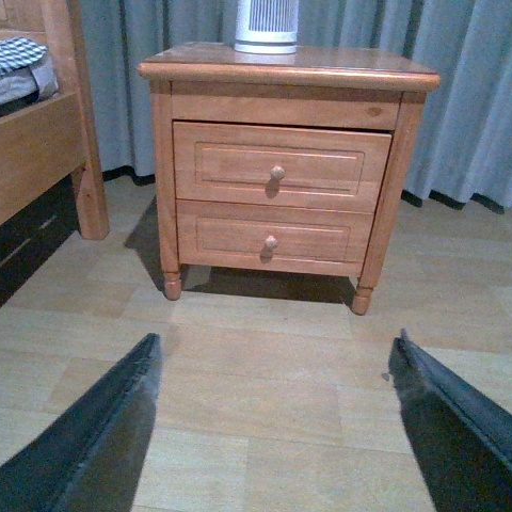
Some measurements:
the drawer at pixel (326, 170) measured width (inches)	5
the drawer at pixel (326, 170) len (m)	0.37
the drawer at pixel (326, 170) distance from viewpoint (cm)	75
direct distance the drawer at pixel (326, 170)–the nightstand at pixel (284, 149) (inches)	3
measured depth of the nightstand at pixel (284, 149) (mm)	739
